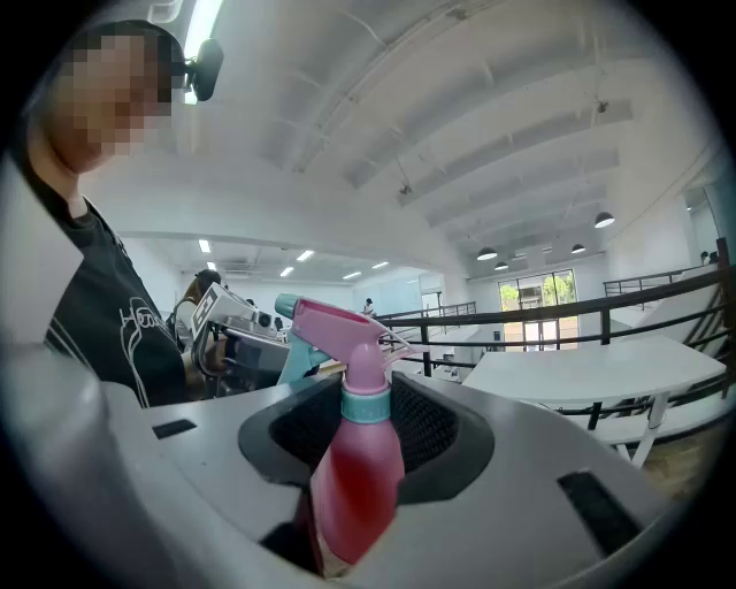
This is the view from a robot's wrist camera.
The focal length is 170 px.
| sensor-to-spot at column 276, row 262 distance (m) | 6.6 |
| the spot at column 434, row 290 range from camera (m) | 6.7 |
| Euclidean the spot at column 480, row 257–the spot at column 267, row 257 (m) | 7.1 |
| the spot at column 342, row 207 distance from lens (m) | 3.2 |
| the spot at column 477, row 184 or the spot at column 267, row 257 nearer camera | spot at column 477, row 184 |
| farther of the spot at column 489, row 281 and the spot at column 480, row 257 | spot at column 489, row 281 |
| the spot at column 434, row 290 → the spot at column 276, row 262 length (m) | 6.5 |
